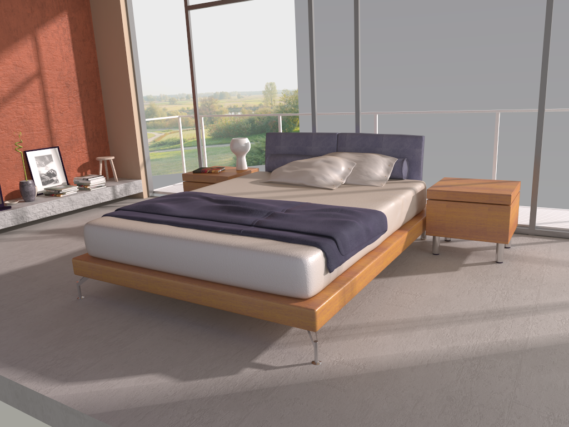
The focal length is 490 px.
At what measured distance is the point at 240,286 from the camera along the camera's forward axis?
281cm

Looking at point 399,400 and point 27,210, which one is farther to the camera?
point 27,210

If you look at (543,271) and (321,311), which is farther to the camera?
(543,271)

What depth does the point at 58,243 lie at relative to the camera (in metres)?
4.98

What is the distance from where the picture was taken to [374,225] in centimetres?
319

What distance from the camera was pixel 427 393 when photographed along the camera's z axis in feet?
7.53

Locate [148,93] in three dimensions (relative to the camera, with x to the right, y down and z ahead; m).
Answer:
(-6.25, -5.51, 22.57)

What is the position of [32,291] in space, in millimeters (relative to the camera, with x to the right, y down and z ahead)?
(-1918, 594, 3750)

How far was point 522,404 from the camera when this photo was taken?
2185 mm

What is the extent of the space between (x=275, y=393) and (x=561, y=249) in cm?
299

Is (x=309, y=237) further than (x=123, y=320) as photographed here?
No

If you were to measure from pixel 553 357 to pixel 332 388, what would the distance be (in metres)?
1.17

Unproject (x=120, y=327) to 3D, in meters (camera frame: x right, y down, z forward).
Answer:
(-1.03, 0.72, 3.10)

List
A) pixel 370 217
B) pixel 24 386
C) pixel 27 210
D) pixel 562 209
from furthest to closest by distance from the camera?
pixel 27 210, pixel 562 209, pixel 370 217, pixel 24 386

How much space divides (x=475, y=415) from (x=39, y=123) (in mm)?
5907

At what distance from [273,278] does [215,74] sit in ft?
72.5

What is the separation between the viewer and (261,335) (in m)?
2.91

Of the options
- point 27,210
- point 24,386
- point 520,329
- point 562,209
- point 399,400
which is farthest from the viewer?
point 27,210

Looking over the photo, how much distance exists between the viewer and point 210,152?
24110mm

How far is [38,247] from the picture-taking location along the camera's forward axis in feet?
16.0

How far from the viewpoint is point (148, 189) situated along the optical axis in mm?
6959

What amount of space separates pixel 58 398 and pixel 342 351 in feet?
4.77

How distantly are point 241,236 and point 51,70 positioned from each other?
15.2 ft
